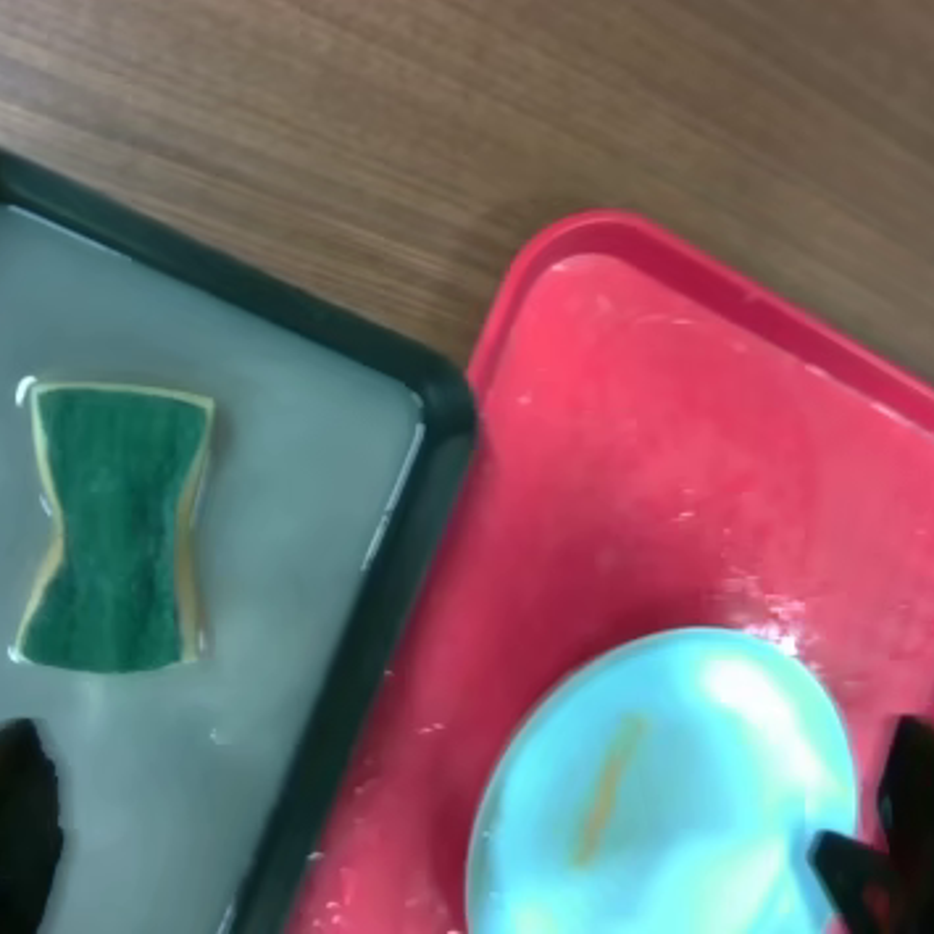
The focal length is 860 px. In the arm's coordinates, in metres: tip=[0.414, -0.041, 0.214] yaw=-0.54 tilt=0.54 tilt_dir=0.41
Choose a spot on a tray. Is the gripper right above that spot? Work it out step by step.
Tray: pixel (9, 280)
Spot straight below the gripper: (261, 538)
Gap right in the image ≈ -0.081 m
Gap up in the image ≈ 0.086 m
Image right, in the arm's axes = (cos(yaw), sin(yaw)) = (cos(-0.54), sin(-0.54)) = (0.858, -0.514)
Image up, in the arm's axes = (-sin(yaw), cos(yaw)) = (0.514, 0.858)
Move = gap right × image right + gap up × image up = -0.081 × (0.858, -0.514) + 0.086 × (0.514, 0.858) = (-0.025, 0.115) m
New position = tip + move = (0.414, -0.041) + (-0.025, 0.115) = (0.389, 0.074) m
Length of the move = √((-0.025)² + 0.115²) = 0.118 m
Lined up (within 0.02 m)? 0.118 ≥ 0.02, so no
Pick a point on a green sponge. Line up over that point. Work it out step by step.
Green sponge: pixel (114, 622)
Spot straight below the gripper: (261, 538)
Gap right in the image ≈ -0.047 m
Gap up in the image ≈ -0.022 m
Image right, in the arm's axes = (cos(yaw), sin(yaw)) = (cos(-0.54), sin(-0.54)) = (0.858, -0.514)
Image up, in the arm's axes = (-sin(yaw), cos(yaw)) = (0.514, 0.858)
Move = gap right × image right + gap up × image up = -0.047 × (0.858, -0.514) + (-0.022) × (0.514, 0.858) = (-0.052, 0.005) m
New position = tip + move = (0.414, -0.041) + (-0.052, 0.005) = (0.362, -0.036) m
Length of the move = √((-0.052)² + 0.005²) = 0.052 m
Lined up before moving (within 0.02 m)? 0.052 ≥ 0.02, so no
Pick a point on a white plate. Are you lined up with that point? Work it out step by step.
White plate: pixel (669, 787)
Spot straight below the gripper: (261, 538)
Gap right in the image ≈ 0.170 m
Gap up in the image ≈ -0.110 m
Image right, in the arm's axes = (cos(yaw), sin(yaw)) = (cos(-0.54), sin(-0.54)) = (0.858, -0.514)
Image up, in the arm's axes = (-sin(yaw), cos(yaw)) = (0.514, 0.858)
Move = gap right × image right + gap up × image up = 0.170 × (0.858, -0.514) + (-0.110) × (0.514, 0.858) = (0.089, -0.182) m
New position = tip + move = (0.414, -0.041) + (0.089, -0.182) = (0.503, -0.223) m
Length of the move = √(0.089² + (-0.182)²) = 0.203 m
Lined up (within 0.02 m)? 0.203 ≥ 0.02, so no
